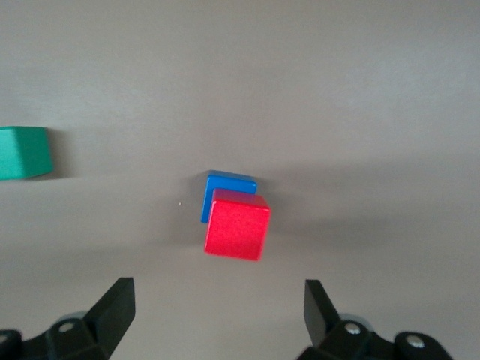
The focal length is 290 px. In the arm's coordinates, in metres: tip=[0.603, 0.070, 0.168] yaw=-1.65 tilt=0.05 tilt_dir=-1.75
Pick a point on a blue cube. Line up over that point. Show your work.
Blue cube: at (229, 182)
Where the gripper would land: (223, 244)
Offset right in the picture ≈ 0.008 m
Offset up in the picture ≈ 0.043 m
Picture right, in the arm's axes = (cos(yaw), sin(yaw)) = (cos(-1.65), sin(-1.65)) = (-0.079, -0.997)
Picture up, in the arm's axes = (-sin(yaw), cos(yaw)) = (0.997, -0.079)
Move = offset right * picture right + offset up * picture up = 0.008 * (-0.079, -0.997) + 0.043 * (0.997, -0.079) = (0.042, -0.011) m
New position = tip + move = (0.603, 0.070) + (0.042, -0.011) = (0.645, 0.059) m
Length of the move = sqrt(0.042^2 + (-0.011)^2) = 0.043 m
Lined up already (within 0.02 m)? 0.043 >= 0.02, so no
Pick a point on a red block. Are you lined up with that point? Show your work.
Red block: at (237, 225)
Where the gripper would land: (223, 244)
Offset right in the picture ≈ 0.012 m
Offset up in the picture ≈ 0.016 m
Picture right, in the arm's axes = (cos(yaw), sin(yaw)) = (cos(-1.65), sin(-1.65)) = (-0.079, -0.997)
Picture up, in the arm's axes = (-sin(yaw), cos(yaw)) = (0.997, -0.079)
Move = offset right * picture right + offset up * picture up = 0.012 * (-0.079, -0.997) + 0.016 * (0.997, -0.079) = (0.015, -0.013) m
New position = tip + move = (0.603, 0.070) + (0.015, -0.013) = (0.618, 0.057) m
Length of the move = sqrt(0.015^2 + (-0.013)^2) = 0.01985 m
Lined up (within 0.02 m)? 0.01985 < 0.02, so yes
